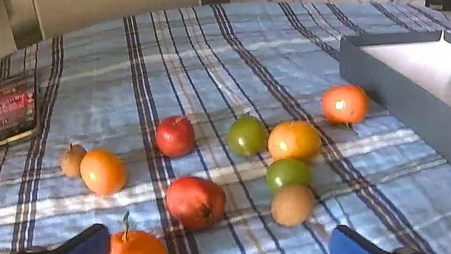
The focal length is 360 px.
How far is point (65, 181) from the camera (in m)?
0.252
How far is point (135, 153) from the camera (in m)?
0.275
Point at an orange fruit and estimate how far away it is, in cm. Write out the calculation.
Position in the image: (102, 170)
Opposite edges: (92, 150), (113, 192)
Span in the image = sqrt((113 - 92)**2 + (192 - 150)**2) = 47 px
True span ~ 3.2 cm
Distance from the camera = focal length * true span / span in the image = 360 * 3.2 / 47 = 24.5 cm
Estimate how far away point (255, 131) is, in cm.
25.8
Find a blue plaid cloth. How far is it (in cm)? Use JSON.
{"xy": [212, 65], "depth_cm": 39.3}
